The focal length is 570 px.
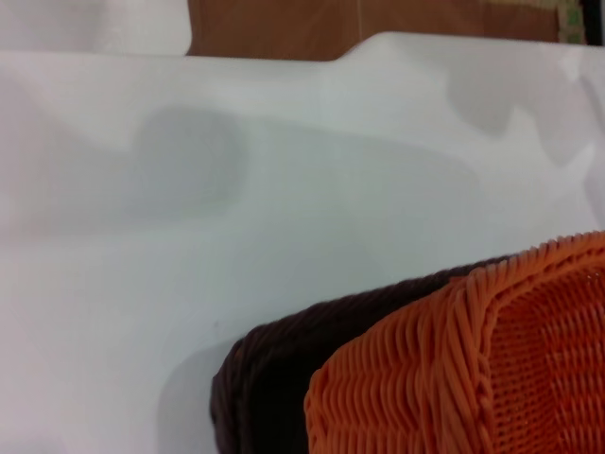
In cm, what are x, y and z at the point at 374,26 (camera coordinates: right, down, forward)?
(13.8, -42.4, 120.6)

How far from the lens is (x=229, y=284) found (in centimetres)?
38.6

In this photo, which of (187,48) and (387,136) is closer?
(387,136)

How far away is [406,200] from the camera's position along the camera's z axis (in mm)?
459

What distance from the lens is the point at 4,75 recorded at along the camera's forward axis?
1.057ft

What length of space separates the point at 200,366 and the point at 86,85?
18.9 centimetres

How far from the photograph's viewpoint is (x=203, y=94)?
0.377 m

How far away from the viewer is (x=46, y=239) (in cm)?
33.3

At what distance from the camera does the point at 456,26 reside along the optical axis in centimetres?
132.0

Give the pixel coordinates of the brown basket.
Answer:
(266, 379)

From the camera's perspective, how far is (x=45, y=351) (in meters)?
0.333

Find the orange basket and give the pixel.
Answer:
[454, 379]

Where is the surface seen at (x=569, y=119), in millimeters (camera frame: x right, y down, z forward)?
(249, -104, 552)

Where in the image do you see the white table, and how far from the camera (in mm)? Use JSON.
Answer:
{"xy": [190, 237], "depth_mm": 373}

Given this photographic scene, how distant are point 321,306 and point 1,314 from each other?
0.586 ft

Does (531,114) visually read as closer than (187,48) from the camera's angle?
Yes

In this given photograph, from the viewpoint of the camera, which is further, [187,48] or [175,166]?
[187,48]

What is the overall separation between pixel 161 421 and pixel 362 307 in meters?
0.149

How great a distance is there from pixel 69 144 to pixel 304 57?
0.842 m

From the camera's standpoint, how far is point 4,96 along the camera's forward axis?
0.322m
